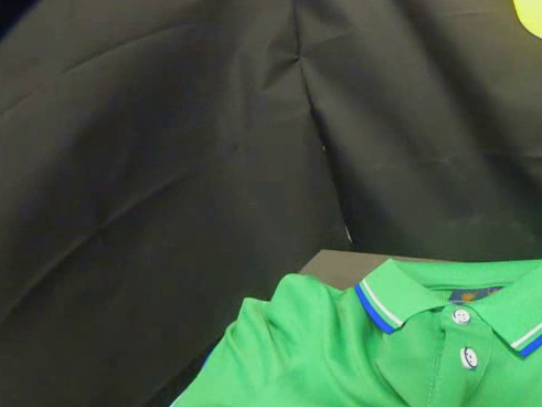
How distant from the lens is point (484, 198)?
0.71 m

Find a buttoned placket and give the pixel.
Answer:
(457, 376)

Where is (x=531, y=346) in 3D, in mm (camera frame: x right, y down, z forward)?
(130, 85, 136)

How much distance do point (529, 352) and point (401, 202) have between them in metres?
0.71

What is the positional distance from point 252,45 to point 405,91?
1.237 feet

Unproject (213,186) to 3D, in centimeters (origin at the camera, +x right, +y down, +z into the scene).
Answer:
(-12.6, -4.4, 77.5)

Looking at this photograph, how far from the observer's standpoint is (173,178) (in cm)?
73.8

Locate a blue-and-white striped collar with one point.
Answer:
(475,300)

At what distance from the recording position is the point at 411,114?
2.418 feet

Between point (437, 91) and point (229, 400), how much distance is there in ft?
2.42

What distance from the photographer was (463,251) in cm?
77.6

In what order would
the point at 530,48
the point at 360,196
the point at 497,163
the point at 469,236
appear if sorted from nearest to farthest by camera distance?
the point at 530,48 < the point at 497,163 < the point at 469,236 < the point at 360,196

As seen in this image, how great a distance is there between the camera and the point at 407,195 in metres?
0.80

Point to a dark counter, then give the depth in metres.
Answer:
(339, 267), 0.368 metres

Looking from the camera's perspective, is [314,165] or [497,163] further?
[314,165]

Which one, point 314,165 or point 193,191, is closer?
point 193,191

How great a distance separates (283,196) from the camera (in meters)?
0.84

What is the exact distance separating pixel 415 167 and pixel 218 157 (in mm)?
439

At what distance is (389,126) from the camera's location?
77.0 centimetres

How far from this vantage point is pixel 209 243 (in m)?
0.78
